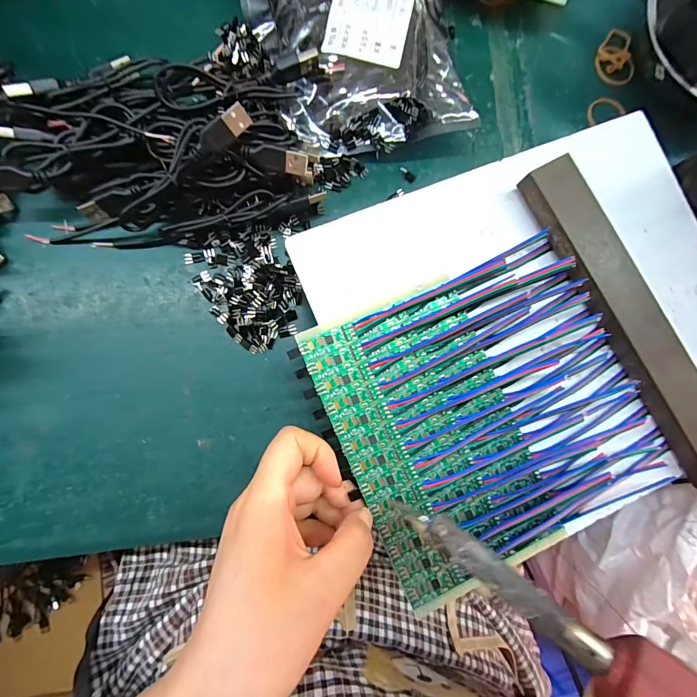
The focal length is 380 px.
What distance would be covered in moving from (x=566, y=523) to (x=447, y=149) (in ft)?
0.832

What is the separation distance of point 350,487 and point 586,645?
0.386 ft

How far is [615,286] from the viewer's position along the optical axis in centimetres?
21.4

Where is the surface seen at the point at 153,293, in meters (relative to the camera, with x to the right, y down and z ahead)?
(-0.123, -0.035, 0.239)

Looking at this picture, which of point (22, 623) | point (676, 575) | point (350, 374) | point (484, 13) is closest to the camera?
point (350, 374)

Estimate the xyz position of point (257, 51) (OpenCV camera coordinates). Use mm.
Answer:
(-59, -193, 245)

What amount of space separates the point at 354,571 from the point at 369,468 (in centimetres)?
5.2

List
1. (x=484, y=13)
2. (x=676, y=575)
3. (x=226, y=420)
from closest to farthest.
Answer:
(x=226, y=420) < (x=484, y=13) < (x=676, y=575)

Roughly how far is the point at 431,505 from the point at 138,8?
1.225 ft

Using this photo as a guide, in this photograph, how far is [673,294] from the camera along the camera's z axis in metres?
0.240

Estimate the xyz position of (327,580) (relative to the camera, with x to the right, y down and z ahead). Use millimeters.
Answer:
(-9, 99, 160)

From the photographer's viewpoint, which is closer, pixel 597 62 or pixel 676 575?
pixel 597 62

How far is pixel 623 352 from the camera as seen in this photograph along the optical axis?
0.222 metres

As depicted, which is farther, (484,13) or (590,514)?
(484,13)

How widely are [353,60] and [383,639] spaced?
0.381m

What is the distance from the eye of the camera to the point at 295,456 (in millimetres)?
185

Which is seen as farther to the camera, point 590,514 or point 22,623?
point 22,623

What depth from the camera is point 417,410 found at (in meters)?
0.213

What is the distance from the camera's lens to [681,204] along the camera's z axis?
0.248 meters

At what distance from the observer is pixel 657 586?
518 millimetres

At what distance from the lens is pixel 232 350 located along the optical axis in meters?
0.239

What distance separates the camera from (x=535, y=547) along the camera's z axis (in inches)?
8.38

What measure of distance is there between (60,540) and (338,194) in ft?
0.895
